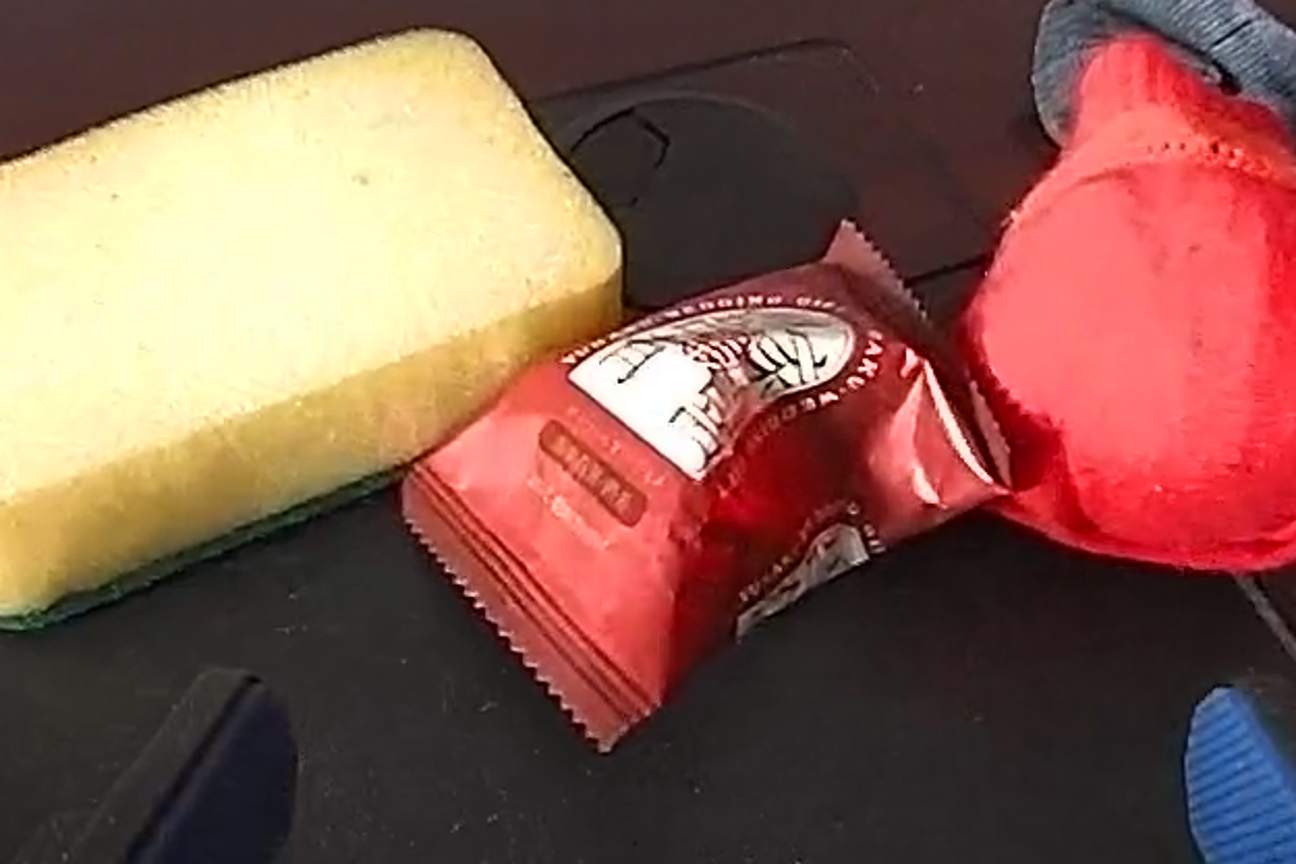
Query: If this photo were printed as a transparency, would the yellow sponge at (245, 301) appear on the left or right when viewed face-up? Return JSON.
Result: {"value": "left"}
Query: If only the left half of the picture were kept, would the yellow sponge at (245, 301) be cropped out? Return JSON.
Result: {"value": "no"}
